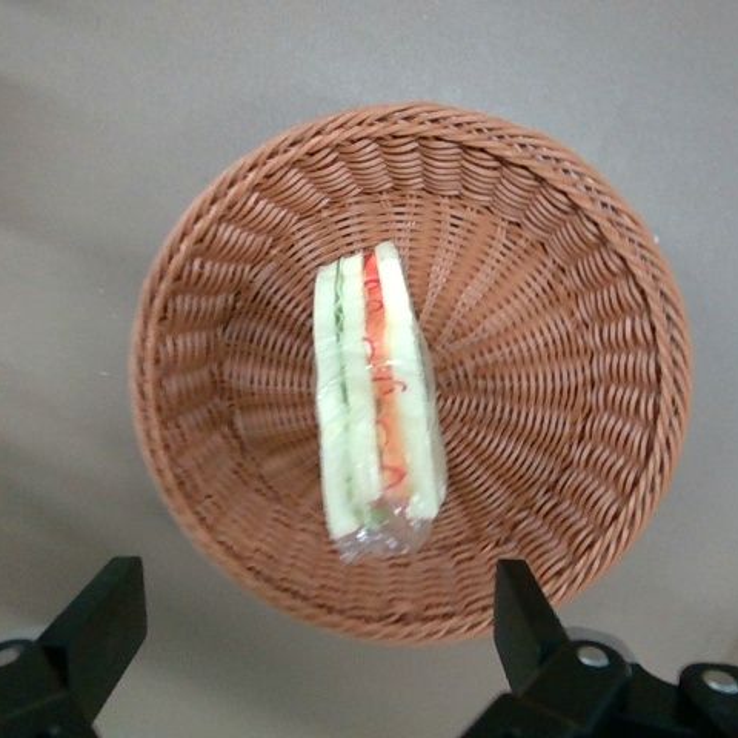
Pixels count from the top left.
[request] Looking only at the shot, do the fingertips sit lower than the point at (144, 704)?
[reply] No.
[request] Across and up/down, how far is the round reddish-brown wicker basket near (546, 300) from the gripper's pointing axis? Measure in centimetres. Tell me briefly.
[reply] It's 11.2cm right and 6.6cm up.
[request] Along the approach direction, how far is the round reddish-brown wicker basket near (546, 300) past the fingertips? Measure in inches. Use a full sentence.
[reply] The gripper's remaining advance to be level with the round reddish-brown wicker basket near (546, 300) is 7.1in.
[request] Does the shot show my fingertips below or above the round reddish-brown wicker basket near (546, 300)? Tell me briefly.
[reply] The fingertips appear below the round reddish-brown wicker basket near (546, 300) in the shot.
